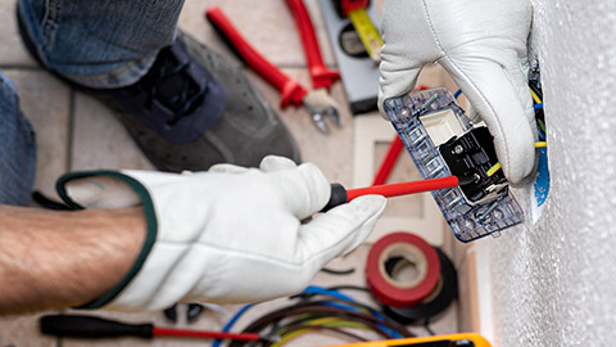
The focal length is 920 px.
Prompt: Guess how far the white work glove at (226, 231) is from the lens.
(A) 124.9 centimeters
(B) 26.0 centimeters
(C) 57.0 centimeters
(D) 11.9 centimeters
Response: (C)

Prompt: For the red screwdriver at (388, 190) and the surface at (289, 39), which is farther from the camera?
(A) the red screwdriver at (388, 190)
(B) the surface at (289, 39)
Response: (B)

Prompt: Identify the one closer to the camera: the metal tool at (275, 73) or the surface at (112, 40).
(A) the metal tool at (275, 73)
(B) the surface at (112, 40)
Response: (B)

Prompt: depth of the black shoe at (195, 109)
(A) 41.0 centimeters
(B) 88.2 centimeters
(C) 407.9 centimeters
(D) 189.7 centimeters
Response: (B)

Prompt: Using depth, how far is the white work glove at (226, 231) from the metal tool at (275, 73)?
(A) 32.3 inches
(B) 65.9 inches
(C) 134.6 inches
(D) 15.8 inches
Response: (D)

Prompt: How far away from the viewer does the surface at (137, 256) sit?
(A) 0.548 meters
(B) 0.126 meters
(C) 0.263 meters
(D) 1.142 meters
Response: (A)

